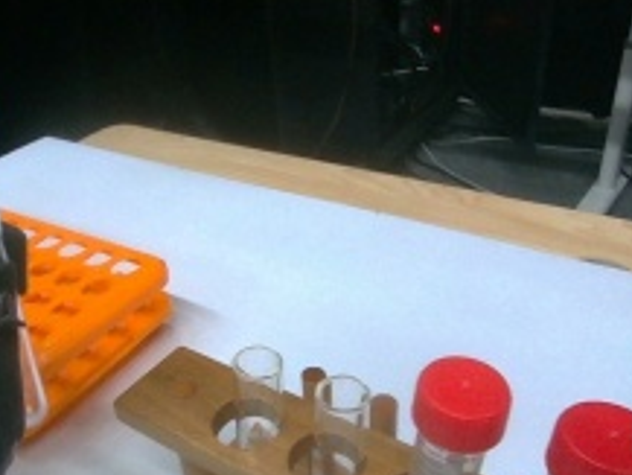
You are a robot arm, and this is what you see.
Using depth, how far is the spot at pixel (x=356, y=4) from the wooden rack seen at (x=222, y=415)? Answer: about 145.8 centimeters
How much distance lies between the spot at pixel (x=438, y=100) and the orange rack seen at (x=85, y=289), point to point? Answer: about 193.9 centimeters
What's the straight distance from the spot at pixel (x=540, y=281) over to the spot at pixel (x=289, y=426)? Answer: about 24.8 centimeters
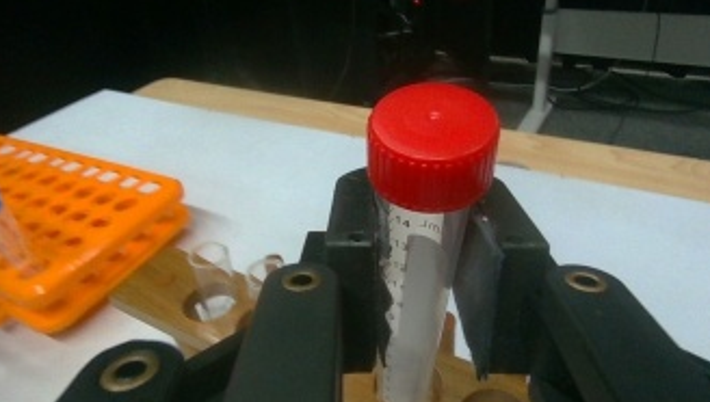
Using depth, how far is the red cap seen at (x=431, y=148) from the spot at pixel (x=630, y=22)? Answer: about 171.5 centimeters
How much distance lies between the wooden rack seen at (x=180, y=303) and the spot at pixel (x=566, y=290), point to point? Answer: about 16.9 centimeters
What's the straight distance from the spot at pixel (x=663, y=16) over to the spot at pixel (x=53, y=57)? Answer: about 175.1 centimeters
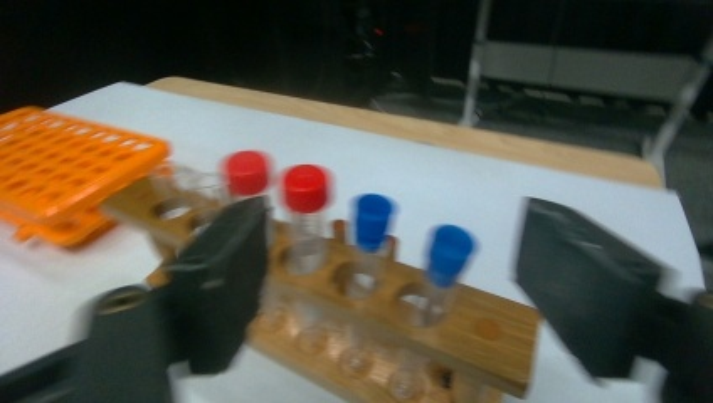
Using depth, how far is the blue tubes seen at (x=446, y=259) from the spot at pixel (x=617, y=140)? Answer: about 188.2 centimeters
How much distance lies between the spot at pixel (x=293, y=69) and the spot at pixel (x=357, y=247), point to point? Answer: about 163.8 centimeters
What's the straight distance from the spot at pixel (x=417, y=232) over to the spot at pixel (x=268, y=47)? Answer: about 154.2 centimeters
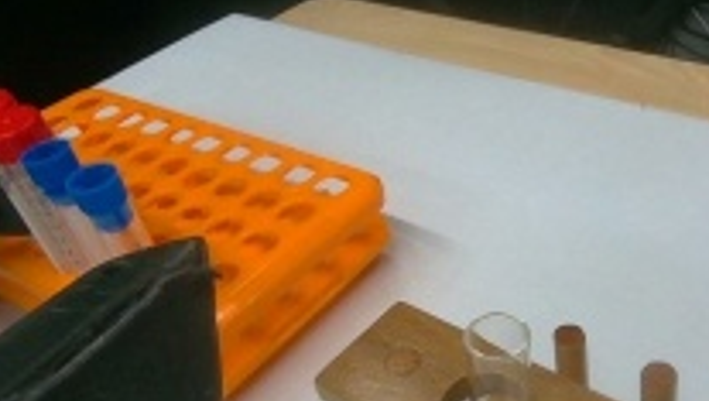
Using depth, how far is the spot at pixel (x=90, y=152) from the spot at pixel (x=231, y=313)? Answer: about 17.3 centimeters
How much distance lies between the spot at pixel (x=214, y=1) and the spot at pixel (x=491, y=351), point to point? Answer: about 142.8 centimeters
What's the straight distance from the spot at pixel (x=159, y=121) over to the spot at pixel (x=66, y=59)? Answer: about 92.8 centimeters
